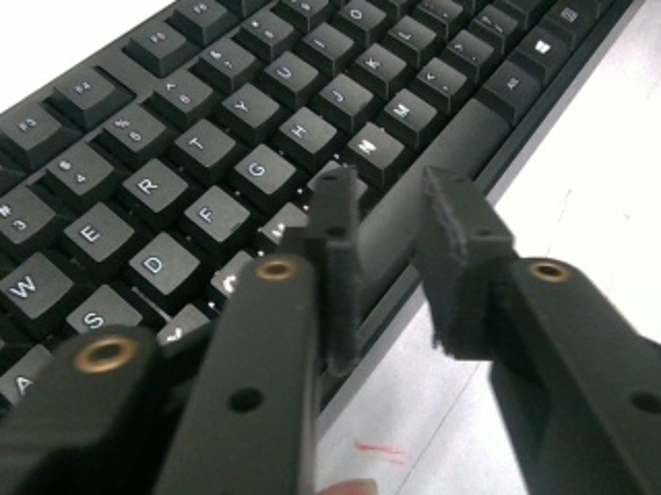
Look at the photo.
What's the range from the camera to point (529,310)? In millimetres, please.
64 millimetres
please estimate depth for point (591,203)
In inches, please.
6.0 inches
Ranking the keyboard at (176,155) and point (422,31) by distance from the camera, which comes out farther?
Point (422,31)
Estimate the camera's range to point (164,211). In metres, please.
0.124 metres
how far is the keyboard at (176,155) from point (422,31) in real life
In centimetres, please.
9.5 centimetres
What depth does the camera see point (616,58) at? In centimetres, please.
18.4 centimetres
